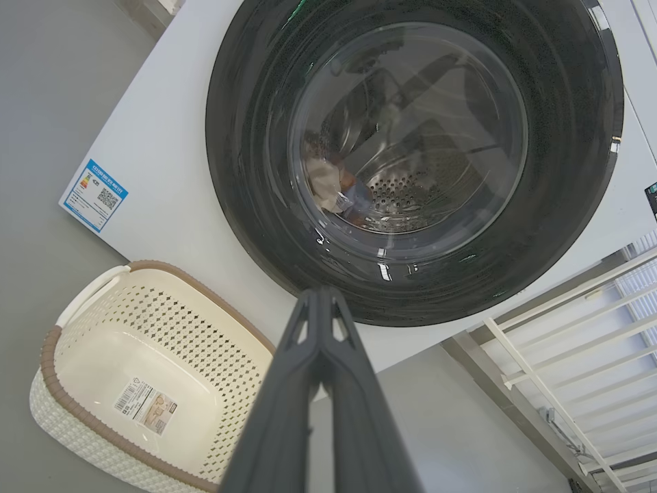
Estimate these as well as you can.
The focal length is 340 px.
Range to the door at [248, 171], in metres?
0.406 m
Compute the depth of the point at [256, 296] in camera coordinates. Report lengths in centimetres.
53.7 cm
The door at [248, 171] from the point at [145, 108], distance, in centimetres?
14.5 cm
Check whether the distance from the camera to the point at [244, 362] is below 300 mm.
Nope
